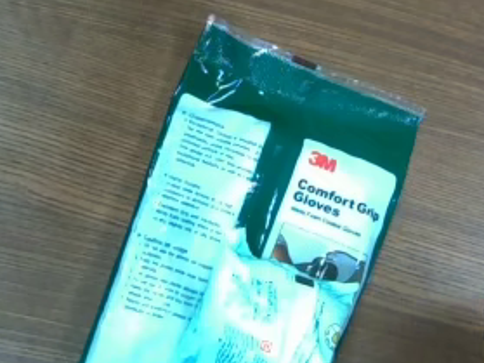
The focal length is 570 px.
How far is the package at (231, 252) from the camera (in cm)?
29.9
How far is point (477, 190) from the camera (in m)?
0.33
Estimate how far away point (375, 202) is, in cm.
30.7
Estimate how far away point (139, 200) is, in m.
0.29
